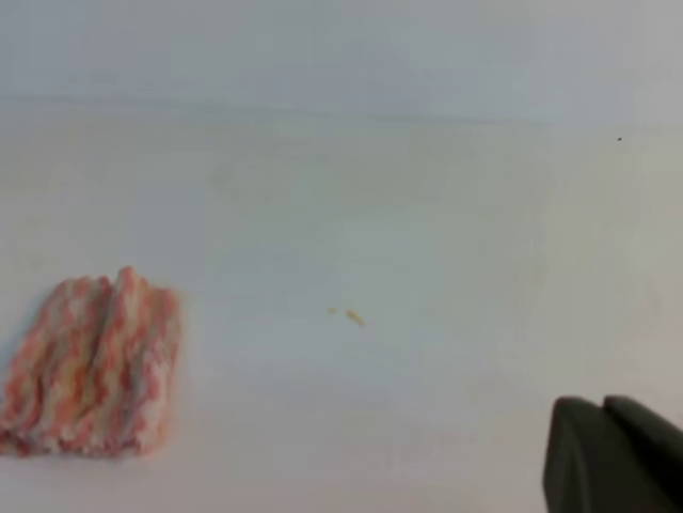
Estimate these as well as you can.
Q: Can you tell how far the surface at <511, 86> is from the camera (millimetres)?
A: 553mm.
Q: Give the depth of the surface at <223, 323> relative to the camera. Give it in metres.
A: 0.365m.
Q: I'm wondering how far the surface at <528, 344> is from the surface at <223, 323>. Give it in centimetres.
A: 17.0cm.
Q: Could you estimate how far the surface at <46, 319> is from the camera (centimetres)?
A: 35.6cm.
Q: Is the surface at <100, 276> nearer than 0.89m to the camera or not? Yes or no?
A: Yes.
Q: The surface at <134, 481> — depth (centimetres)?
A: 28.1cm.
